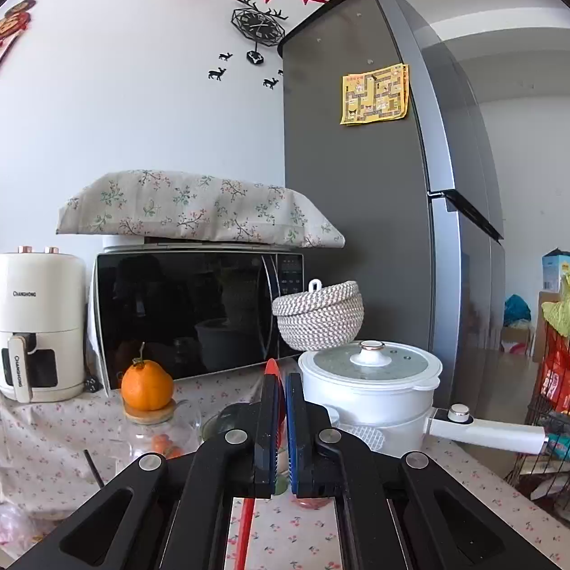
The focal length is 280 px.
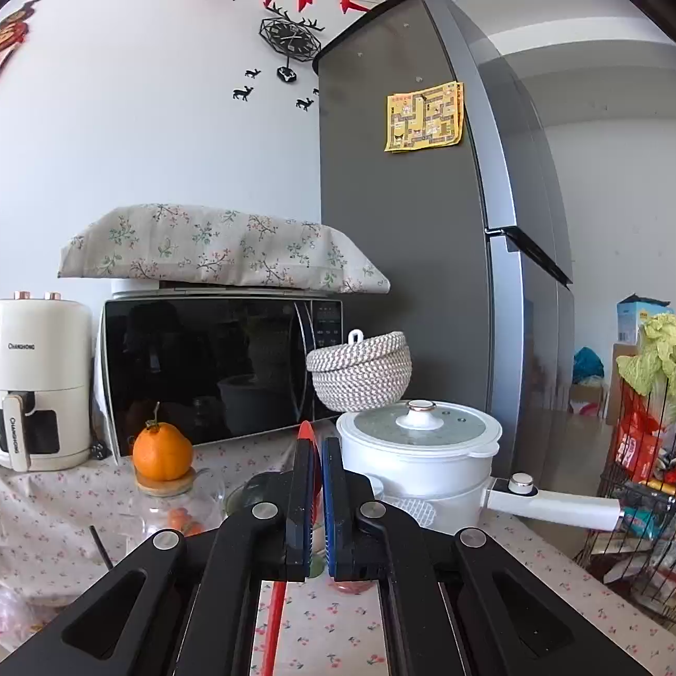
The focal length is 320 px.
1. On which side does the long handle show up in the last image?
right
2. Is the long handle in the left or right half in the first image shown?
right
